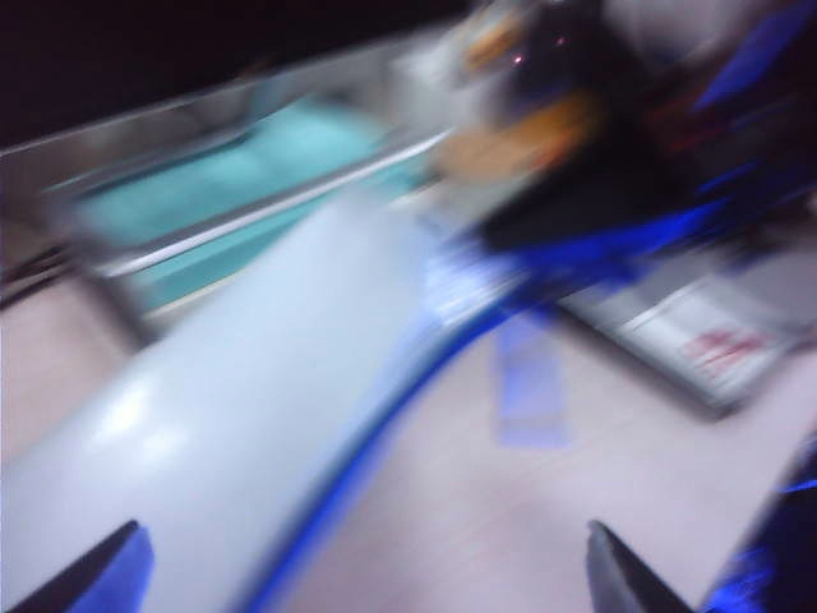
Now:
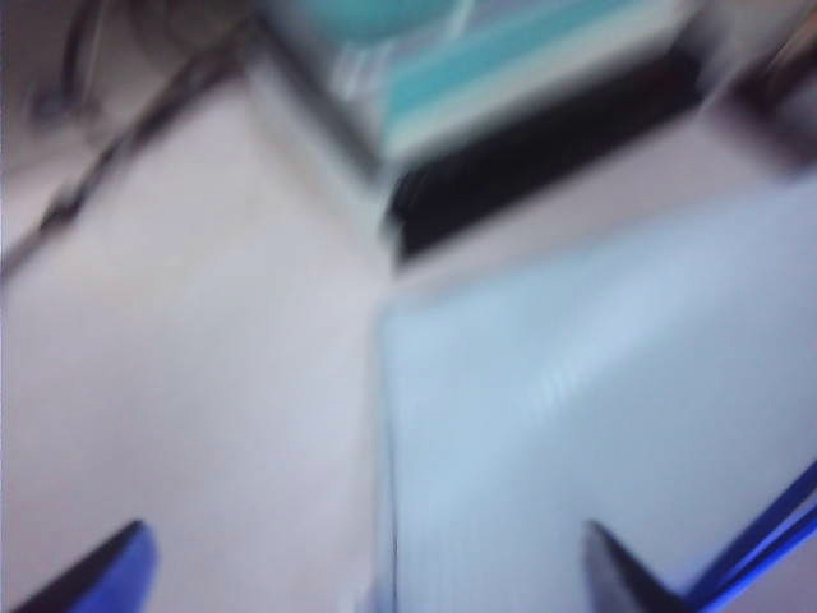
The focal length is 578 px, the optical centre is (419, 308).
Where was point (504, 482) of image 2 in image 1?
out of view
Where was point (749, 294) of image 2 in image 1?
[477, 413]
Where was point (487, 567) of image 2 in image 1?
out of view
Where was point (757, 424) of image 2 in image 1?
[476, 524]
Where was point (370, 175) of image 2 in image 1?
[137, 345]
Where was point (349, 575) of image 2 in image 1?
out of view
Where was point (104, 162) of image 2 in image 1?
out of view
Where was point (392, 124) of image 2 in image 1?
[152, 301]
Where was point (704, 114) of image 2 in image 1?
hidden
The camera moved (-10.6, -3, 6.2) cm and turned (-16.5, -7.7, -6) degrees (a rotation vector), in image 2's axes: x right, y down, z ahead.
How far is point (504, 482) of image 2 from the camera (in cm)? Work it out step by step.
Match in image 1: out of view, so can't triangulate
Depth ≈ 29.7 cm
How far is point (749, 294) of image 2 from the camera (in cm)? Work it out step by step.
Match in image 1: (477, 413)
Lens distortion: small
With the camera's turn undone = (477, 413) rotated by (16.5, 7.7, 6) degrees = (553, 255)
Parallax in x = 553 − 749 = -196 px
Pixels from centre = 553 − 419 = 134 px
Depth = (focal length × move right − pixels from centre × move ahead) ÷ parallax = (578 × (-10.6) − 134 × 6.2) ÷ (-196) = (-6126.8 − 830.8) ÷ (-196) = -6957.6 ÷ (-196) = 35.5 cm
